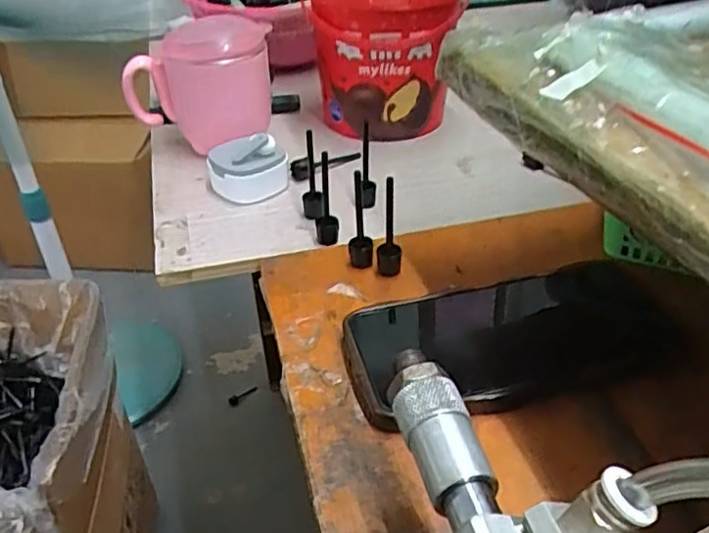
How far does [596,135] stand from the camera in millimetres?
238

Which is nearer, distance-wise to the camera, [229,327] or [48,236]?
[48,236]

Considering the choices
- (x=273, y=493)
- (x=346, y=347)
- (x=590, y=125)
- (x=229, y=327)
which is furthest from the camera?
(x=229, y=327)

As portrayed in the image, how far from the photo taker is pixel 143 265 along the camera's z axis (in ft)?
4.864

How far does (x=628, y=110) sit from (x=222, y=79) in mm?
336

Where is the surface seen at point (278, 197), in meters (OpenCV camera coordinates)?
(-0.055, -0.050, 0.472)

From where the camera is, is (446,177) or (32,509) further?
(32,509)

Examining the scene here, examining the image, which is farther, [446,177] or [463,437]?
[446,177]

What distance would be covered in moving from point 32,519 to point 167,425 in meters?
0.605

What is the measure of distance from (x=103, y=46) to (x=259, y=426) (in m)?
0.757

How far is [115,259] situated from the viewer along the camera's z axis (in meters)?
1.450

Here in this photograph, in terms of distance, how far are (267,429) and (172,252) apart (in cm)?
81.4

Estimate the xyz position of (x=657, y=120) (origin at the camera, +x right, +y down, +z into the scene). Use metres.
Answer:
(0.105, -0.051, 0.226)

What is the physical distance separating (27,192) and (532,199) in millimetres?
851

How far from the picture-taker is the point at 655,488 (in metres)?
0.146

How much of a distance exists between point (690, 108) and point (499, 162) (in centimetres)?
29.2

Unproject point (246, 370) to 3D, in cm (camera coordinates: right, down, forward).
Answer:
(-21.0, 20.2, 126.7)

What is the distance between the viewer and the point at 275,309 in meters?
0.370

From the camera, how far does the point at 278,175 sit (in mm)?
472

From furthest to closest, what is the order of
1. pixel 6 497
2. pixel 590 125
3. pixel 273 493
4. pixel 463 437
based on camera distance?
1. pixel 273 493
2. pixel 6 497
3. pixel 590 125
4. pixel 463 437

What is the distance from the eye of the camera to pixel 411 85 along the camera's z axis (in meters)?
0.520

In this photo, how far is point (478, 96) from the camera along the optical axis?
12.16 inches

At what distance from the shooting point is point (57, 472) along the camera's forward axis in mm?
595
